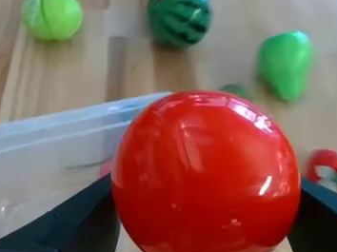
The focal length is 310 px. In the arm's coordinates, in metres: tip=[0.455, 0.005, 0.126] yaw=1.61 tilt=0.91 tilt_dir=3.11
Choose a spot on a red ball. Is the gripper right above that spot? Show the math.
Red ball: pixel (206, 180)
Spot straight below the gripper: (204, 184)
Offset right in the picture: about -0.007 m
Offset up in the picture: about -0.014 m
Picture right, in the arm's axes = (cos(yaw), sin(yaw)) = (cos(1.61), sin(1.61)) = (-0.039, 0.999)
Picture up, in the arm's axes = (-sin(yaw), cos(yaw)) = (-0.999, -0.039)
Move = offset right * picture right + offset up * picture up = -0.007 * (-0.039, 0.999) + (-0.014) * (-0.999, -0.039) = (0.014, -0.006) m
Goal = tip + move = (0.455, 0.005) + (0.014, -0.006) = (0.469, -0.001) m
Distance to move = sqrt(0.014^2 + (-0.006)^2) = 0.015 m
Lined up (within 0.02 m)? 0.015 < 0.02, so yes
